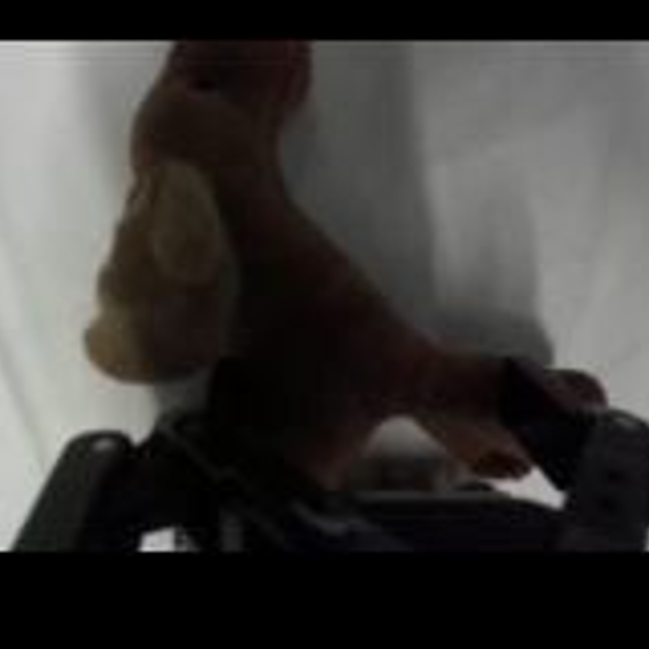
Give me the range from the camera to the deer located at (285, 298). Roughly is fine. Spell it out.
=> Thirteen centimetres
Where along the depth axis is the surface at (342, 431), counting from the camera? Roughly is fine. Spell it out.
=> Fourteen centimetres
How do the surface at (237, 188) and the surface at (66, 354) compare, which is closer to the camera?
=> The surface at (237, 188)
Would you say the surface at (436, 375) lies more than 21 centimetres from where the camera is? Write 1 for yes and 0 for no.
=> 0
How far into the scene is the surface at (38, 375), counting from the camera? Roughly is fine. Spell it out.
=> Eighteen centimetres
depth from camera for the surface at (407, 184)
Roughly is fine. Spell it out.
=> Seventeen centimetres
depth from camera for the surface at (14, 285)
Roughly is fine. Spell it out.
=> Seventeen centimetres
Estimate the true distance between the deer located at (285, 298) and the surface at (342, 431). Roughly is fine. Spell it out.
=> Four centimetres
